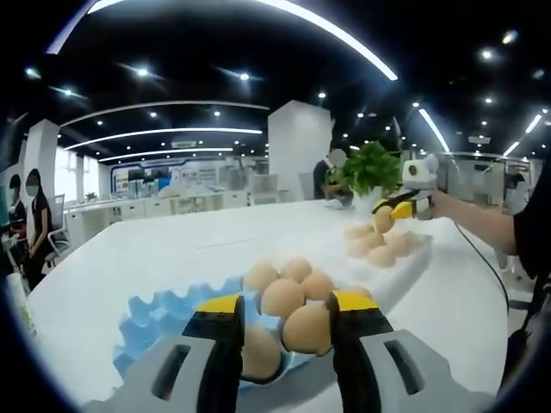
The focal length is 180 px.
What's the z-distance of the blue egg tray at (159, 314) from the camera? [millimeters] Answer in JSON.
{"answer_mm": 125}
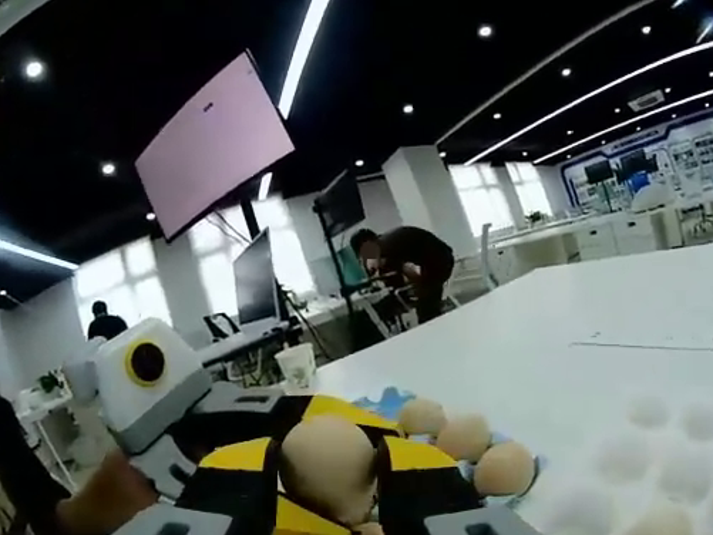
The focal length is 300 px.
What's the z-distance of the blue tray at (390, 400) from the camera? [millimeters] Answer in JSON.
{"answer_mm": 328}
